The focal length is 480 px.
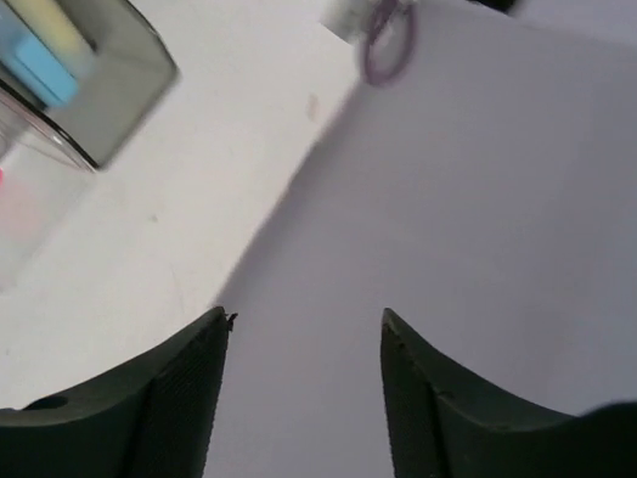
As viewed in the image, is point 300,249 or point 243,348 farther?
point 300,249

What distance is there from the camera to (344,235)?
61.5cm

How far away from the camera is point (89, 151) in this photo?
27.5 centimetres

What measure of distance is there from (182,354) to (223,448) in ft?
1.557

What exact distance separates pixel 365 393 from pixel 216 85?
0.352m

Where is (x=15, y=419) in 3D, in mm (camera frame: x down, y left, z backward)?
(25, 42, -64)

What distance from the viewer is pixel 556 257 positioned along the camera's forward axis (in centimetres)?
55.2

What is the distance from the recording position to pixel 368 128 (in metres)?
0.681

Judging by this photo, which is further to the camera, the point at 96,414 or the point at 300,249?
the point at 300,249

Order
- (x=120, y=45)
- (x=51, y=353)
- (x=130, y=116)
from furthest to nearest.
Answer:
(x=51, y=353) → (x=120, y=45) → (x=130, y=116)

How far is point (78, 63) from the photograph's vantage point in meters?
0.289

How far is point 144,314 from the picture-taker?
18.10 inches

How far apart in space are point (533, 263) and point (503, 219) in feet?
0.214

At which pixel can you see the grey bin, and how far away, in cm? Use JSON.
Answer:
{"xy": [113, 100], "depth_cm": 29.3}

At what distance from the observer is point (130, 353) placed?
0.462 m

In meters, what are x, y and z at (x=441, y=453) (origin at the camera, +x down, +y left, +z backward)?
(0.034, -0.019, -0.073)

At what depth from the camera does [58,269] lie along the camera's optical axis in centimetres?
35.1

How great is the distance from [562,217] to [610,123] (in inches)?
6.06
